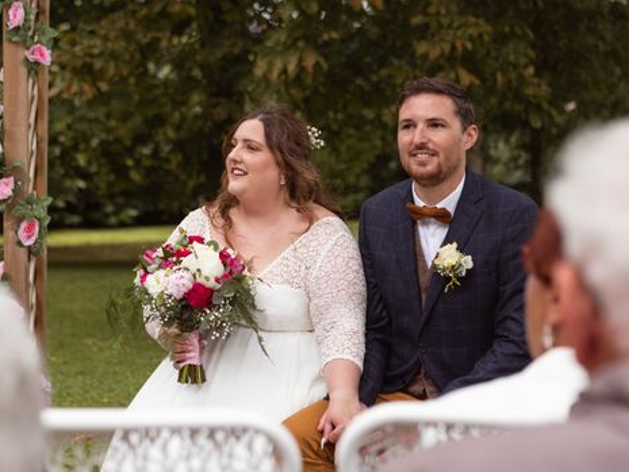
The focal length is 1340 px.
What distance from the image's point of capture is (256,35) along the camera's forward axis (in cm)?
1302

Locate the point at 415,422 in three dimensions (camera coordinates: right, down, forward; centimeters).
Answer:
(15, 28, 202)

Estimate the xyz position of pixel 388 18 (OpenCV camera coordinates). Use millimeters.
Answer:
(682, -1997, 12295)

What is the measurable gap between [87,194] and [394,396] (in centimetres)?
3412

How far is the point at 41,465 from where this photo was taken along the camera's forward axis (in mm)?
1626

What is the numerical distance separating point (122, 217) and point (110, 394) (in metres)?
30.6

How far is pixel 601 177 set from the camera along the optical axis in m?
1.65

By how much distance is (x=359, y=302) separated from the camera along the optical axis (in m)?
4.55

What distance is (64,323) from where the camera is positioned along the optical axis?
16.6 m

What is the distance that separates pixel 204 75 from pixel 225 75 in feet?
1.19

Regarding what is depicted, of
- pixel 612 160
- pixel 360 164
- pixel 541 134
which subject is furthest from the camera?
pixel 360 164

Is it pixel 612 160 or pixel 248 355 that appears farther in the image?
pixel 248 355

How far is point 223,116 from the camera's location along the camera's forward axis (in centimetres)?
1321

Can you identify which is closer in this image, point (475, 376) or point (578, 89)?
point (475, 376)

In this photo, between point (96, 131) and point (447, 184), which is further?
point (96, 131)

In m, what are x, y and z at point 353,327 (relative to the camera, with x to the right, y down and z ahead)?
(0.13, 0.31, 4.44)

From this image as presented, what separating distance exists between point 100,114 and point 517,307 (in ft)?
44.4

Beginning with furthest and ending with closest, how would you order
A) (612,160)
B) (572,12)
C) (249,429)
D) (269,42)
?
(572,12), (269,42), (249,429), (612,160)

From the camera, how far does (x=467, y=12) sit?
1176 centimetres

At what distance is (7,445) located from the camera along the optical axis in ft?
5.02

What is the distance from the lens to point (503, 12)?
1233 centimetres

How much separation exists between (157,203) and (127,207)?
15.7 meters

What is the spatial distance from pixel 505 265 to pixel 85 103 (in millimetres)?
10164
